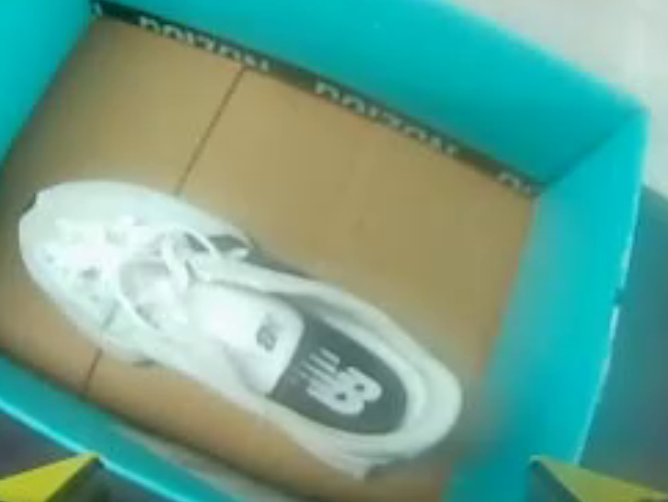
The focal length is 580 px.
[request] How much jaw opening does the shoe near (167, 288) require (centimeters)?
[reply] 7.4 cm.
